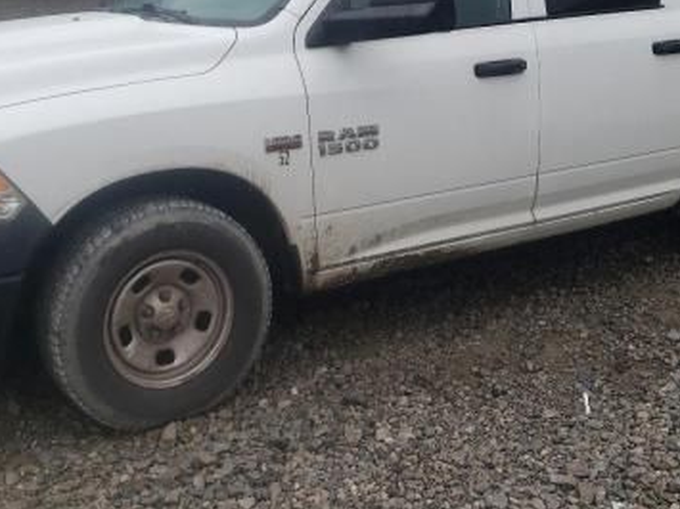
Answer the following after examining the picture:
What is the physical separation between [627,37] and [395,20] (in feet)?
4.37

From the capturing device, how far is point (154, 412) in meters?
3.35

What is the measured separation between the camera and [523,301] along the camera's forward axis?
15.0ft

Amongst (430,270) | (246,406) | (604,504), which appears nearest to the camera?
(604,504)

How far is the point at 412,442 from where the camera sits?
131 inches

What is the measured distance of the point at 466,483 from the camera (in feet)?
10.2

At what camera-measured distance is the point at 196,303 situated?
3395 millimetres

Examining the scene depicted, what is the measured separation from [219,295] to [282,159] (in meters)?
0.52

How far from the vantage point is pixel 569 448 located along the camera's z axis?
3297 millimetres

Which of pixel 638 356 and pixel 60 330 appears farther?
pixel 638 356

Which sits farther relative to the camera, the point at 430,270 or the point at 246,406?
the point at 430,270

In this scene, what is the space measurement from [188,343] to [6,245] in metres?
0.76

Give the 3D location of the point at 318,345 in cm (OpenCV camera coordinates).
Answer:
(-9, 38, 412)

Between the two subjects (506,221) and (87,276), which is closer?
(87,276)

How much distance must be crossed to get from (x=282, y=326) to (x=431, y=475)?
134cm

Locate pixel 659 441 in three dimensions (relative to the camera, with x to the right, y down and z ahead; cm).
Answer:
(107, 62, 333)

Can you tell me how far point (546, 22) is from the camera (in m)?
4.04

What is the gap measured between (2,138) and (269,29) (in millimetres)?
1028

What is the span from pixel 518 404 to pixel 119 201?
5.25ft

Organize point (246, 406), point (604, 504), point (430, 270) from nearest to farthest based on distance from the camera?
1. point (604, 504)
2. point (246, 406)
3. point (430, 270)

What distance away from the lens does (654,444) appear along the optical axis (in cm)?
331

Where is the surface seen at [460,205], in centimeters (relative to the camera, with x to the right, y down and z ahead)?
(48, -20, 390)

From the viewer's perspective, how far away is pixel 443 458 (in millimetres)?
3244
